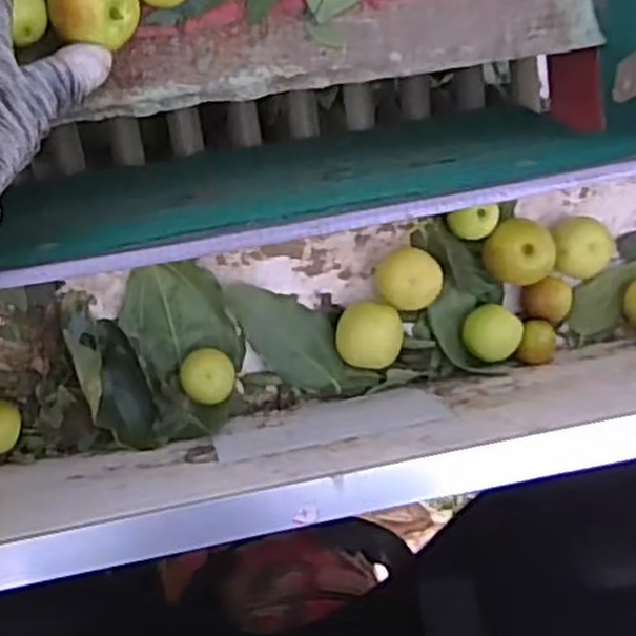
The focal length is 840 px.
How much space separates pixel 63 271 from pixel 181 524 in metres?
0.121

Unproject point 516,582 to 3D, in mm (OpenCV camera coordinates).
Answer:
(106, 144, 481)

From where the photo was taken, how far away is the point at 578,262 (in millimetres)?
467

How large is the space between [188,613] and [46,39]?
1.260 feet

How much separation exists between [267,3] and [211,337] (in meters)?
0.177

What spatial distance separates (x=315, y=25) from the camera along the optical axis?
431 millimetres

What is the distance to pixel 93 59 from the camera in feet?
1.204

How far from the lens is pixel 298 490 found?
371 mm

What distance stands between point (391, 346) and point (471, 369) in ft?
0.186

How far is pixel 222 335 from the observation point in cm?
45.4

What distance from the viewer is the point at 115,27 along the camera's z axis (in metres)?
0.376

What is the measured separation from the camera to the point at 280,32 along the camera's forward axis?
16.96 inches

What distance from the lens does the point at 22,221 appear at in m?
0.461

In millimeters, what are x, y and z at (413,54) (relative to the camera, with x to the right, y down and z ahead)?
(49, -141, 447)

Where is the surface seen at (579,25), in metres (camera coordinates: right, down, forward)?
(0.139, -0.159, 0.461)

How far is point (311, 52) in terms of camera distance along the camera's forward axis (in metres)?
0.436

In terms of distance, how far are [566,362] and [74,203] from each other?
29.5cm
